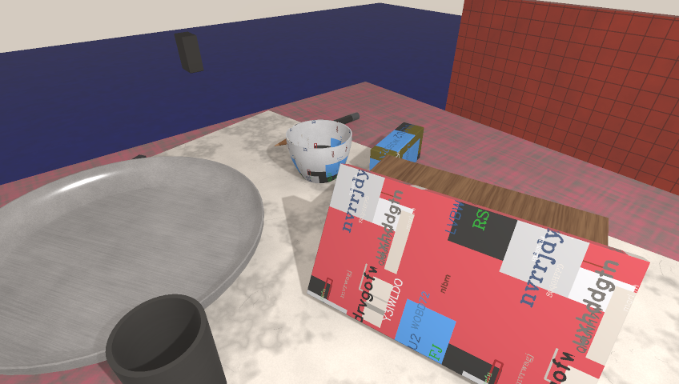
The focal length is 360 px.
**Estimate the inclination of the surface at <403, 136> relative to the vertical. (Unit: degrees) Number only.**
90

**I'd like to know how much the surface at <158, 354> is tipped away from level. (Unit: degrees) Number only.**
89

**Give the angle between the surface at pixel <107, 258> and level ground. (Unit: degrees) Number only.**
0

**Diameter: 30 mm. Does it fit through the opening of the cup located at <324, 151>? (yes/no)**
Yes

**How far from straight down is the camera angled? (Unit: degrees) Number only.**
55

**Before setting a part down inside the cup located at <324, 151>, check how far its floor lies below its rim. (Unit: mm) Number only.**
43

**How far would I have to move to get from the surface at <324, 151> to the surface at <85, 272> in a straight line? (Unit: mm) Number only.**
213

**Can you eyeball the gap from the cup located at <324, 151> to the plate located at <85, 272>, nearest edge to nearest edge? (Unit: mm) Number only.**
51

